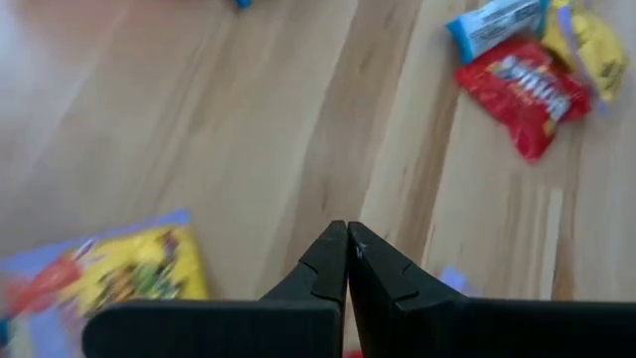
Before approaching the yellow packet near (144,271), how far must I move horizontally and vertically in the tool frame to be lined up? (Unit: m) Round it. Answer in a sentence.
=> The sideways and vertical offset from the gripper's axis to the yellow packet near (144,271) is 0.10 metres to the left and 0.04 metres down.
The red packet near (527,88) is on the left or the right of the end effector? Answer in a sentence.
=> To line up with the red packet near (527,88), the gripper must shift right.
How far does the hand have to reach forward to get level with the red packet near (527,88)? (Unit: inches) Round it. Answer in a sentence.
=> The approach-axis offset between the TCP and the red packet near (527,88) is 5 inches.
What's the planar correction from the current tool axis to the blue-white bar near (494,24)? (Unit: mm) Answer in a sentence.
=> In the end effector's frame, pointing the fingers straight at the blue-white bar near (494,24) calls for a shift of 110 millimetres to the right and 82 millimetres up.
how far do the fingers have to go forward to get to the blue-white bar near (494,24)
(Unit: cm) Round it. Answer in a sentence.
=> Along the gripper's pointing direction, the blue-white bar near (494,24) lies ahead of the fingertips by 15 centimetres.
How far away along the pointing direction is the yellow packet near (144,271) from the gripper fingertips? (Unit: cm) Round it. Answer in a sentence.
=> Along the gripper's pointing direction, the yellow packet near (144,271) lies ahead of the fingertips by 4 centimetres.
